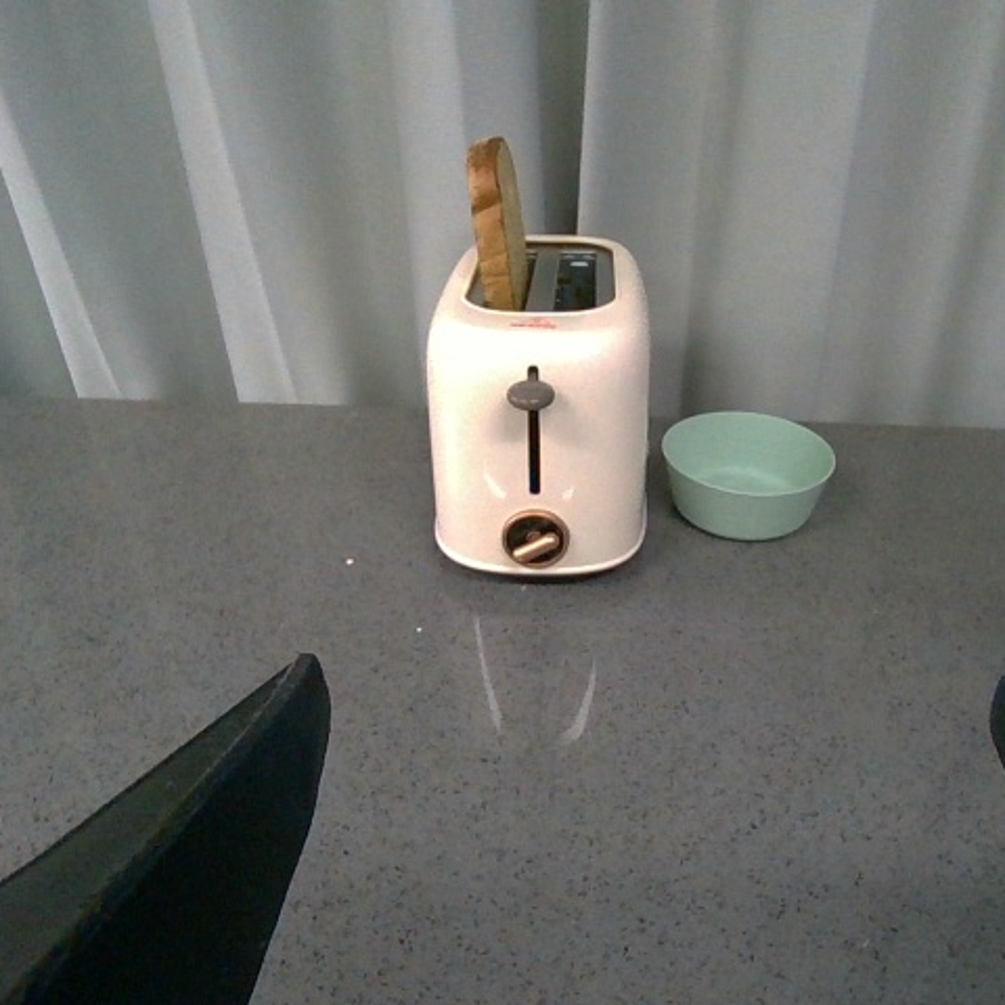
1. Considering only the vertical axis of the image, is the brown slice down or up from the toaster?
Up
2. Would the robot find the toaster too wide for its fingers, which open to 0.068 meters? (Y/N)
Y
